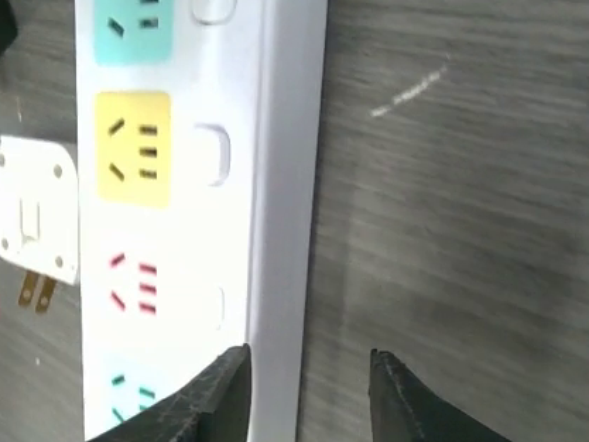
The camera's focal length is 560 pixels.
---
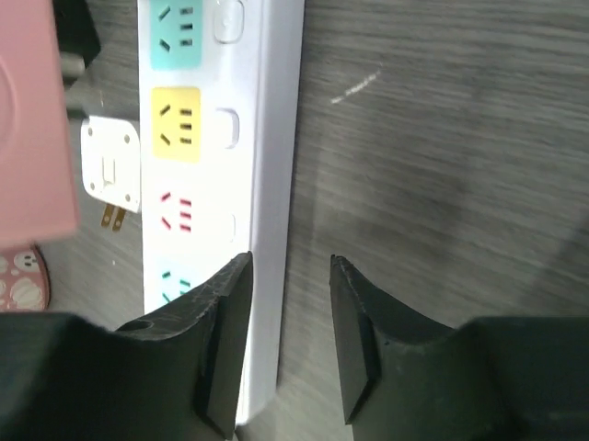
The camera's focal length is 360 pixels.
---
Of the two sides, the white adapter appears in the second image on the left.
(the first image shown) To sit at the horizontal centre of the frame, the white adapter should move right.
